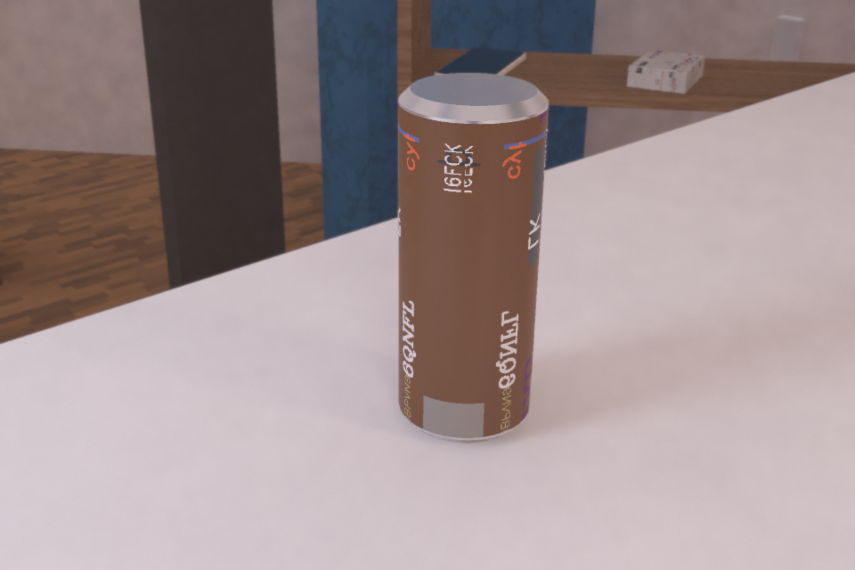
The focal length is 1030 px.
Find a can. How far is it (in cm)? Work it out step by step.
Pixel: (468, 251)
Endpoints: (473, 73), (473, 442)
Span in the image = 442 − 73 = 369 px
Physical span ≈ 13.9 cm
Distance = focal length × physical span / span in the image = 1030 × 13.9 / 369 = 38.8 cm
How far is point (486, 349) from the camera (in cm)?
37.9
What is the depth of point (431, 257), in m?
0.367
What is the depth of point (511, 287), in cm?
37.3
